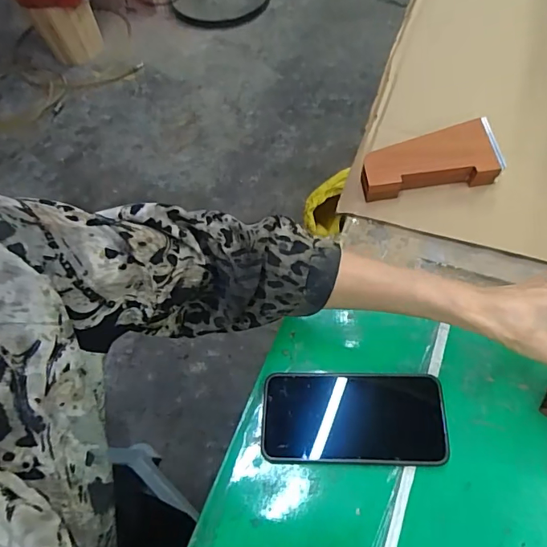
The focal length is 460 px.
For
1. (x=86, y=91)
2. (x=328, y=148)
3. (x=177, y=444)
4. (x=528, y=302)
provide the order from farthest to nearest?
(x=86, y=91) → (x=328, y=148) → (x=177, y=444) → (x=528, y=302)

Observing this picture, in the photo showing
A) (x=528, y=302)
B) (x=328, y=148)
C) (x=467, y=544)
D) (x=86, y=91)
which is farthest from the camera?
(x=86, y=91)

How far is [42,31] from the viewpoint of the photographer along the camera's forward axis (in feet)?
5.581

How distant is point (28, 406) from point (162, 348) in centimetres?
97.2

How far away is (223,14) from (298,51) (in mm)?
407

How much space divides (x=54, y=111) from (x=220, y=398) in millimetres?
1279

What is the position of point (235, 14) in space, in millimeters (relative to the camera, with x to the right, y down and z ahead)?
(-156, -1087, 1918)

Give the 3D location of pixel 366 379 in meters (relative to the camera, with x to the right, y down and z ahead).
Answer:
(0.088, 0.100, 0.432)

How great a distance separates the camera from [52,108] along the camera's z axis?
1.723 meters

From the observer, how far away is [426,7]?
0.717m

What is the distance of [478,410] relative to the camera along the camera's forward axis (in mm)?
418

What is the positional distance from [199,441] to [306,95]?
120.8 cm

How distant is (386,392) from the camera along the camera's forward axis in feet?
1.388

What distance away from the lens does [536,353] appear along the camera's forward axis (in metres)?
0.325

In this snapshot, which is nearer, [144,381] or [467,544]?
[467,544]

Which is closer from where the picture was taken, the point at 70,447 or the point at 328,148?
the point at 70,447

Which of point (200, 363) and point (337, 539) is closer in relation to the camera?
point (337, 539)

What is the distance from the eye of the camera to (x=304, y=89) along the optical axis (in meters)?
1.646

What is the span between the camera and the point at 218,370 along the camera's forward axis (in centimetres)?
115.4

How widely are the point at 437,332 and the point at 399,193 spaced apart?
0.566 ft

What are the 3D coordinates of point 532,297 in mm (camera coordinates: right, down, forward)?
(186, 17, 324)

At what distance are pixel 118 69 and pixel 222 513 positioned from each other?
72.35 inches

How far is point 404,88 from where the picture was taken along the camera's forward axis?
62.7 centimetres
